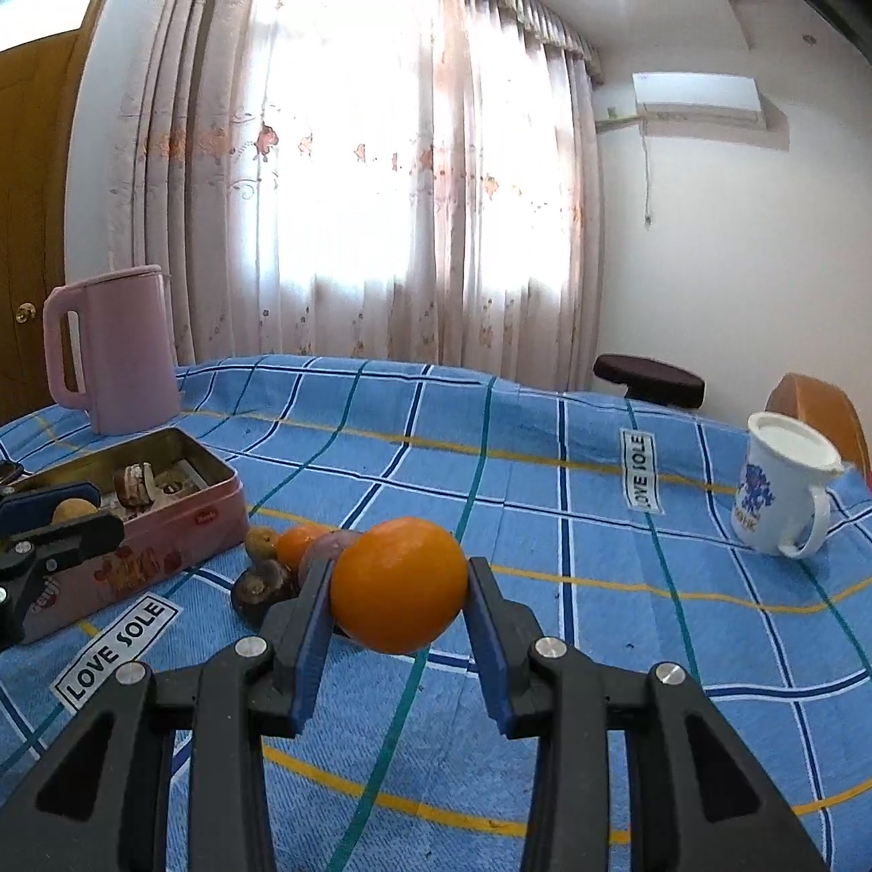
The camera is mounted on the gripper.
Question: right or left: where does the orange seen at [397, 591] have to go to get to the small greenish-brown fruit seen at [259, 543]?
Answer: left

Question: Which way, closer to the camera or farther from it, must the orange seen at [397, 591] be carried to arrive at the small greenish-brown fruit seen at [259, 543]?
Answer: farther

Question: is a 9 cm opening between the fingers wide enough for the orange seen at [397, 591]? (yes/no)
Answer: Yes

